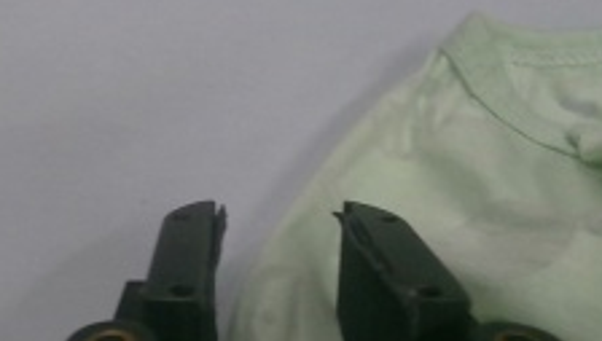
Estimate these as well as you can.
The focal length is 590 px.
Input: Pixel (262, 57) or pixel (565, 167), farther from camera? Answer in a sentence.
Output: In terms of distance to the camera, between pixel (262, 57) and pixel (565, 167) the larger belongs to pixel (262, 57).
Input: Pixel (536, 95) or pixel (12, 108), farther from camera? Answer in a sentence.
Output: In terms of distance to the camera, between pixel (536, 95) and pixel (12, 108) the larger belongs to pixel (536, 95).
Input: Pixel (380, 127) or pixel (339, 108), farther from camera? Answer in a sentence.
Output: In terms of distance to the camera, between pixel (380, 127) and pixel (339, 108) the larger belongs to pixel (339, 108).
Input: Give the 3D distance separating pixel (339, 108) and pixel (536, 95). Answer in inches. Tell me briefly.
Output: Straight-line distance, pixel (339, 108) to pixel (536, 95): 2.0 in.
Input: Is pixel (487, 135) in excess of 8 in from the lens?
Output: no
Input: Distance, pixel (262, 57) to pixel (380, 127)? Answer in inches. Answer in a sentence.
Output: From pixel (262, 57) to pixel (380, 127) it is 1.9 in.
